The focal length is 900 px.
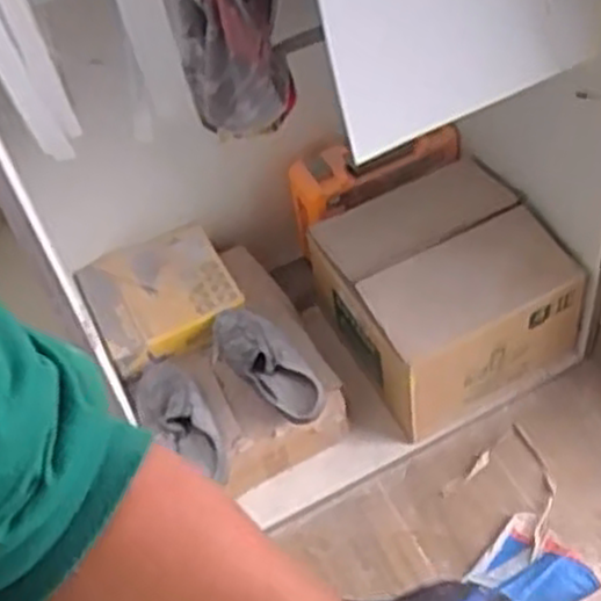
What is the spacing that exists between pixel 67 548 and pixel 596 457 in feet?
4.25

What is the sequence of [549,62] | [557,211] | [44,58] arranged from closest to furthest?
[44,58] → [549,62] → [557,211]

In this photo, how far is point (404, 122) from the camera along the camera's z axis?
3.341 feet

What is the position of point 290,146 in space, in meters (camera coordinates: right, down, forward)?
(-0.015, -0.270, 1.576)

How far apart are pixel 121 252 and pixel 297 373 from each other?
422 mm

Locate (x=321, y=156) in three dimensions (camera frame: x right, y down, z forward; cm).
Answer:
(3.9, -25.4, 157.1)

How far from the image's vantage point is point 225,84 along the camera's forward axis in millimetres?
1131

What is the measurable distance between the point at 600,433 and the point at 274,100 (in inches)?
32.49

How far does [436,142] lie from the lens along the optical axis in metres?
1.61

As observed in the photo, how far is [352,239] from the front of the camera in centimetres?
154.3

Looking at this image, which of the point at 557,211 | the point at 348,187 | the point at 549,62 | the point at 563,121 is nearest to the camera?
the point at 549,62

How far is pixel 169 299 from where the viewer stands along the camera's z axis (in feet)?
5.25

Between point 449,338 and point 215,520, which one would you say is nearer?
point 215,520

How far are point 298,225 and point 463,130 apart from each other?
1.195 ft

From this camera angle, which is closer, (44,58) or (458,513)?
(44,58)

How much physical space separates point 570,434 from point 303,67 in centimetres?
76.4

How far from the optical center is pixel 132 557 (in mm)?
366

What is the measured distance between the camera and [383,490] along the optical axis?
4.913ft

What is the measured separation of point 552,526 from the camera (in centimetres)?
143.5

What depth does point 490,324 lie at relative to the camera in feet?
4.73

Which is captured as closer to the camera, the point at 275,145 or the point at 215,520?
the point at 215,520

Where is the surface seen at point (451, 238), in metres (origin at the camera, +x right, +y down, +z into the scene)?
(0.257, -0.106, 1.507)

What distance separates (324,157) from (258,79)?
465 millimetres
